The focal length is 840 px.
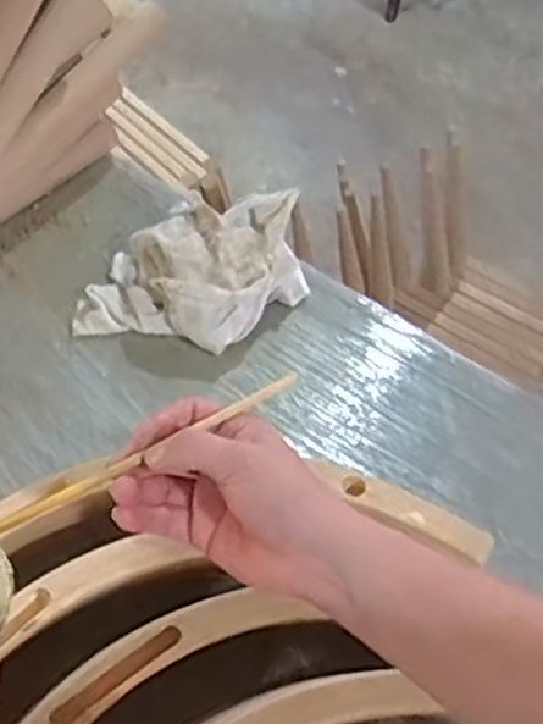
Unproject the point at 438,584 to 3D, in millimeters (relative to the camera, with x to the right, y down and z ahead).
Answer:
(79, 105, 423)

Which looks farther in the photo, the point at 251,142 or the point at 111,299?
the point at 251,142

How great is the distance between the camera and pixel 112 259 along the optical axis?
842 millimetres

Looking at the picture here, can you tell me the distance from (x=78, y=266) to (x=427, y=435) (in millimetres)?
375

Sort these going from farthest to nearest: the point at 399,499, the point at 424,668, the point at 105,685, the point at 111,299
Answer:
the point at 111,299 > the point at 399,499 > the point at 105,685 > the point at 424,668

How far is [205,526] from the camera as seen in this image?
1.532ft

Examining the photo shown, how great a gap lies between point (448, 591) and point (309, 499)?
7.7cm

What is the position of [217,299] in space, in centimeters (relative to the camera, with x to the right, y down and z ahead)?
(-4.9, -5.7, 76.2)

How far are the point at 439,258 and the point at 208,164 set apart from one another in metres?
0.480

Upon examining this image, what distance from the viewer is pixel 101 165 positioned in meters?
0.944

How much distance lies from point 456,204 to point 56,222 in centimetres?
81.1

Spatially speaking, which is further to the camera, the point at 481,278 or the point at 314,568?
the point at 481,278

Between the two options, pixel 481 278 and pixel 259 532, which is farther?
pixel 481 278

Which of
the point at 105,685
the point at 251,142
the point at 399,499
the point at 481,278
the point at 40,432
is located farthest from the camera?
the point at 251,142

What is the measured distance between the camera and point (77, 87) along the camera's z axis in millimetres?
844

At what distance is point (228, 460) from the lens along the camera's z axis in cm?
43.2

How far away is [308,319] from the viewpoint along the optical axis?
0.832 meters

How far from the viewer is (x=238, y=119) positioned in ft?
7.707

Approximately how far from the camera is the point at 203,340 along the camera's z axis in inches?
30.30

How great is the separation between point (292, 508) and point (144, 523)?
86mm

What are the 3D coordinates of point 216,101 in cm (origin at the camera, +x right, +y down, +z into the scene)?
(-15.5, -74.1, 232.8)

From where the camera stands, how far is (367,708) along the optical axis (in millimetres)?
510

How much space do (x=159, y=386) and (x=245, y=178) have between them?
165.8 centimetres
